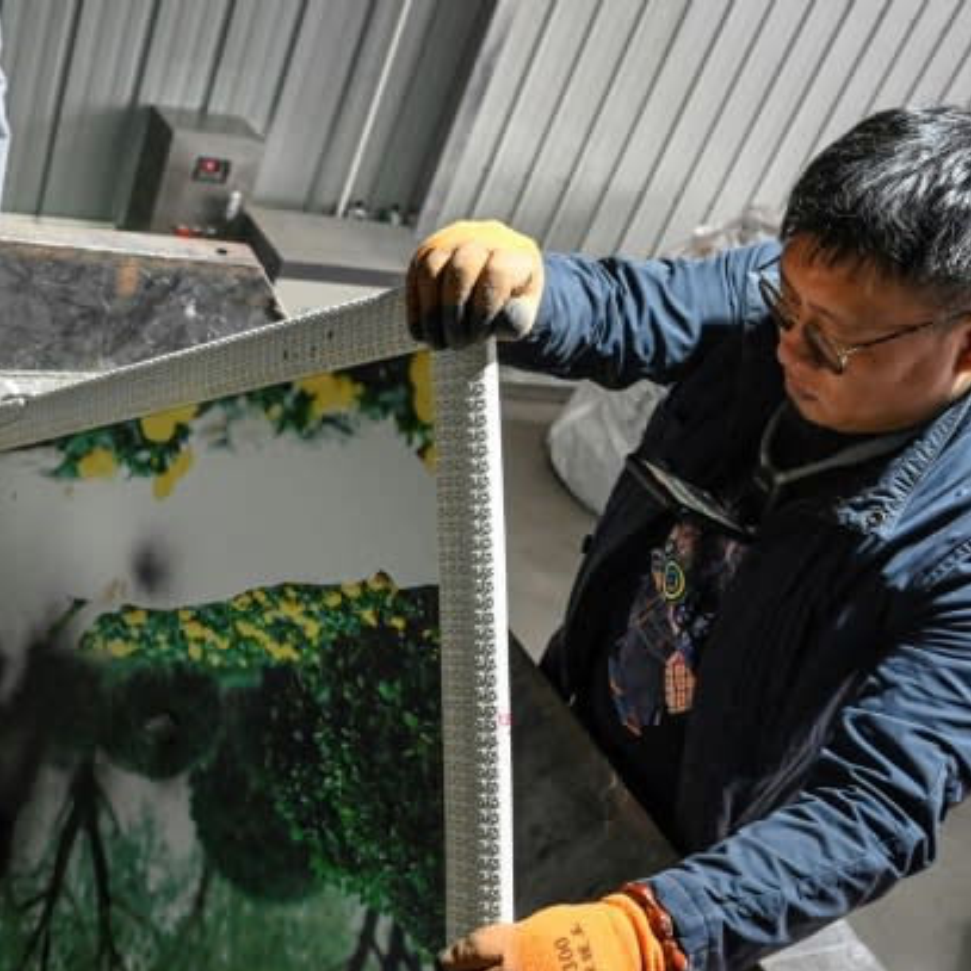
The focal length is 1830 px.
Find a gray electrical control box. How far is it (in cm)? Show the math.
Pixel: (192, 172)
Edges: (139, 230), (242, 120)
Size in pixels = √((242 − 139)² + (230 − 120)²) = 151 px
Physical size ≈ 28.9 cm
Depth = focal length × physical size / size in pixels = 1830 × 28.9 / 151 = 350.2 cm
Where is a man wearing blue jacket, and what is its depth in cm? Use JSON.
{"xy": [788, 552], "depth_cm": 151.3}
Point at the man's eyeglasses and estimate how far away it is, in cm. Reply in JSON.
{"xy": [819, 337], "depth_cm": 142.9}
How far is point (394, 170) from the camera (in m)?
3.94
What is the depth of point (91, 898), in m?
1.54
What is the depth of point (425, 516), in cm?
126.5
